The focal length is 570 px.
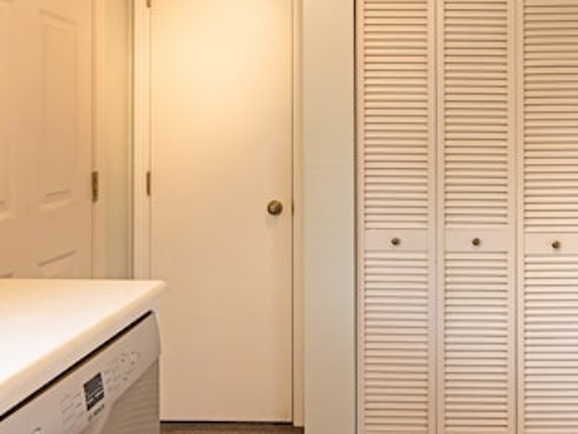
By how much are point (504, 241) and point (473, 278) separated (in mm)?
186

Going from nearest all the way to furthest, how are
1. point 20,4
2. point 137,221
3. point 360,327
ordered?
point 20,4 → point 360,327 → point 137,221

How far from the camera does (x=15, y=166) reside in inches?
77.1

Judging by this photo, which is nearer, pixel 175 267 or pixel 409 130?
pixel 409 130

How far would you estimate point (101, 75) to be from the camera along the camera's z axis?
237 cm

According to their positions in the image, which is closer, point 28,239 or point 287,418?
point 28,239

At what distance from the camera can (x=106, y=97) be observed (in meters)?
2.43

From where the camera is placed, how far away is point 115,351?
117cm

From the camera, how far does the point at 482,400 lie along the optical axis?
2.19 m

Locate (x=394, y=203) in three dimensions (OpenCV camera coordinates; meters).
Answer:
(0.42, -0.05, 2.19)

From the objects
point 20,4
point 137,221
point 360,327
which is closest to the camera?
point 20,4

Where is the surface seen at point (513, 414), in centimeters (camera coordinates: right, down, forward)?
(87, 76, 217)

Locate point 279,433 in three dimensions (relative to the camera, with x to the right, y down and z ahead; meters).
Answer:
(-0.02, 0.90, 2.57)

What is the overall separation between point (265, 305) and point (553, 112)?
1.46 metres

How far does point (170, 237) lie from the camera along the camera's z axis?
2649mm

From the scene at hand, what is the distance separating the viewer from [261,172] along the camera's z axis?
2.54m

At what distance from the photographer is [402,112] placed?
214cm

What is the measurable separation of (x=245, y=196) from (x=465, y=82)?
107 centimetres

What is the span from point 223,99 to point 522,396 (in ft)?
5.67

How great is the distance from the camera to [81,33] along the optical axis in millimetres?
2244

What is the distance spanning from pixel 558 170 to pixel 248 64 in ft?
4.51

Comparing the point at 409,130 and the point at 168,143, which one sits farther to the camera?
the point at 168,143

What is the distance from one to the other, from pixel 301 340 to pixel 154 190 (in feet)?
2.99
